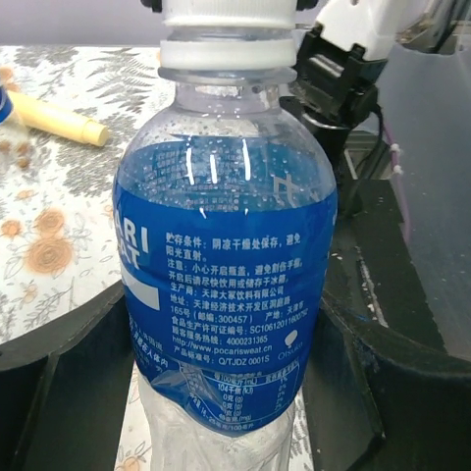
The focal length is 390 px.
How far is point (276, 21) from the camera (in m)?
0.078
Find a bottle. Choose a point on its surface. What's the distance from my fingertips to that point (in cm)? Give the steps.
Where the fingertips would meet: at (219, 285), depth ≈ 14.9 cm
Bottle: at (225, 196), depth ≈ 8.0 cm
Ahead = object depth − fingertip depth = 8.0 − 14.9 = -6.9 cm
Right of the fingertips ≈ 0.2 cm
Down from the fingertips ≈ -2.7 cm
Total distance = √(ahead² + right² + down²) = √((-6.9)² + 0.2² + (-2.7)²) = 7.4 cm
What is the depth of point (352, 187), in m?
0.450
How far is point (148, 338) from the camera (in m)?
0.102
